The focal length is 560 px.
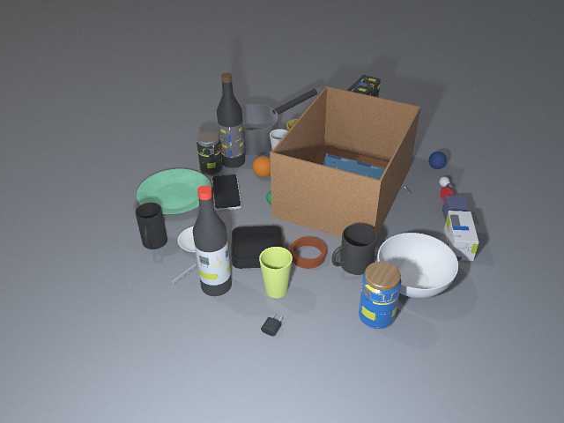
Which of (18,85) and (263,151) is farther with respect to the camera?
(18,85)

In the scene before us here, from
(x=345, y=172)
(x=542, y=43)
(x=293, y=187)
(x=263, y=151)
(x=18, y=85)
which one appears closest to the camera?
(x=345, y=172)

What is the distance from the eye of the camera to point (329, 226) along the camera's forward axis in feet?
4.999

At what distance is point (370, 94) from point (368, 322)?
800 millimetres

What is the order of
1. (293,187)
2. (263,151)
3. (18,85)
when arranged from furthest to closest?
(18,85), (263,151), (293,187)

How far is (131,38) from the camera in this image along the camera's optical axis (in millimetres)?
2536

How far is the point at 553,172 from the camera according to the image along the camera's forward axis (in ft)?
5.735

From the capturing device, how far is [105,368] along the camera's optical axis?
1.222 metres

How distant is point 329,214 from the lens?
149.6cm

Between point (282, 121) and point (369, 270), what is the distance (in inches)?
35.69

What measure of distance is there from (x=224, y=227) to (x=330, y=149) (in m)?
0.690

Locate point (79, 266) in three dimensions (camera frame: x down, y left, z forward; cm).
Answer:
(14.1, 51.6, 145.7)

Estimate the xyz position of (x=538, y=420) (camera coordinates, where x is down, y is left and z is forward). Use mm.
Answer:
(424, -518, 1108)

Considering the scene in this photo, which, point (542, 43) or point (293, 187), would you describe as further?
point (542, 43)

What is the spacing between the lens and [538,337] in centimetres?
126.4

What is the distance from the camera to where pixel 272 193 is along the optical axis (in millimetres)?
1539

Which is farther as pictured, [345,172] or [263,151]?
[263,151]

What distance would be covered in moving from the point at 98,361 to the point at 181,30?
1796 millimetres

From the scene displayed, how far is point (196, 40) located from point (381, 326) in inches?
67.63

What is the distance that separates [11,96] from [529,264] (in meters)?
1.884

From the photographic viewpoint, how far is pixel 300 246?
4.914 feet

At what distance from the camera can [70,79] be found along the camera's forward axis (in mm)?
2235

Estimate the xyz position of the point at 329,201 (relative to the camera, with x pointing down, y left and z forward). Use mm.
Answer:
(-27, -125, 1468)
